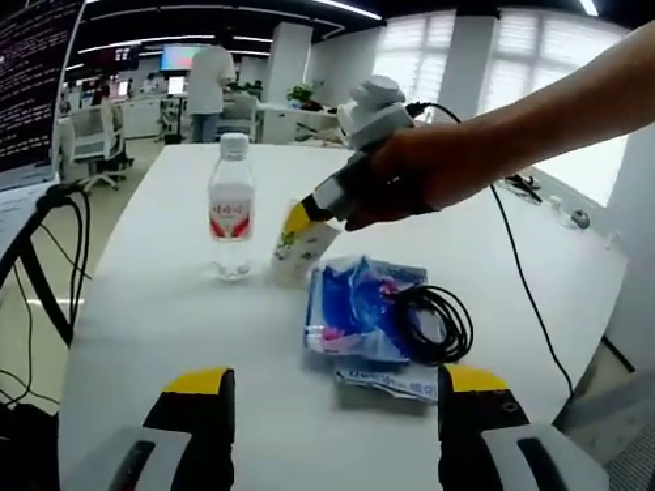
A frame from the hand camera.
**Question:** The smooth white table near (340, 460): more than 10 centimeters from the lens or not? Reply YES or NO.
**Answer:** YES

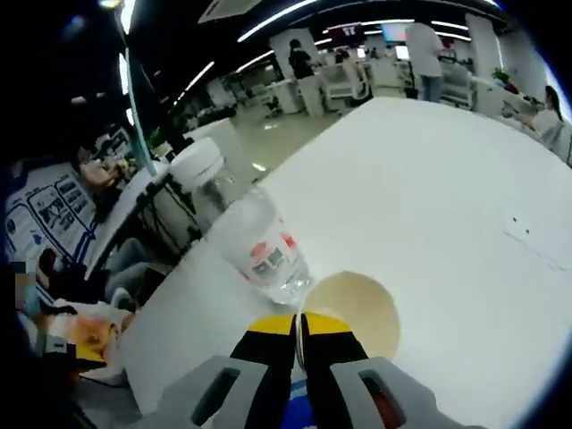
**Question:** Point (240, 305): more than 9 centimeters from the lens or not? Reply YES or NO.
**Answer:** YES

